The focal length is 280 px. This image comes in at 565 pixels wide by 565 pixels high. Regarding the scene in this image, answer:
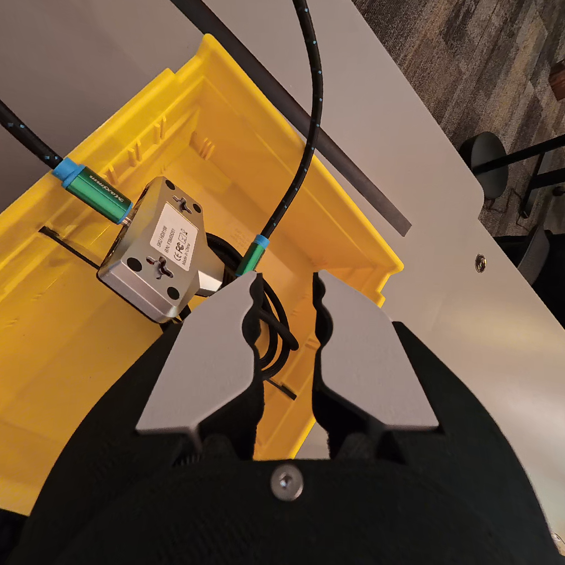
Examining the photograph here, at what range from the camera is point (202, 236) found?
0.189 meters

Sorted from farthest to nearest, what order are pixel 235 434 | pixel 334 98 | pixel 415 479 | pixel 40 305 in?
pixel 334 98
pixel 40 305
pixel 235 434
pixel 415 479

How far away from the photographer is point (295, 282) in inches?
12.02

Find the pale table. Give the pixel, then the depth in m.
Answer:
(495, 335), 0.538 m

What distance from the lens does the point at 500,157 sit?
146.0 centimetres

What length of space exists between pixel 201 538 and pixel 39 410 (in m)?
0.247

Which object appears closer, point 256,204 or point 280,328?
point 280,328

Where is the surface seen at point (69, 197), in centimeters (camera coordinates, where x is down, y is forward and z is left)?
(-4.6, 15.3, 11.4)

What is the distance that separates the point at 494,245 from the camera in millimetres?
530

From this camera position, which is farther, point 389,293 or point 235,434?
point 389,293

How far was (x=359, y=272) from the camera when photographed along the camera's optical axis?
0.877ft

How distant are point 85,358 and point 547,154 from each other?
2793mm

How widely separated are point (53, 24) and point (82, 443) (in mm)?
305

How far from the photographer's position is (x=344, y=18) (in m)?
0.330

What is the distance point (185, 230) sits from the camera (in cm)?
17.5

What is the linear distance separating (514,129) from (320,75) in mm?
2338

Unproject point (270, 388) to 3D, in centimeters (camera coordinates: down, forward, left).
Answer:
(9.8, 25.0, 1.0)

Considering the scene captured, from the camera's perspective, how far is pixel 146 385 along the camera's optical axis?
2.89 inches
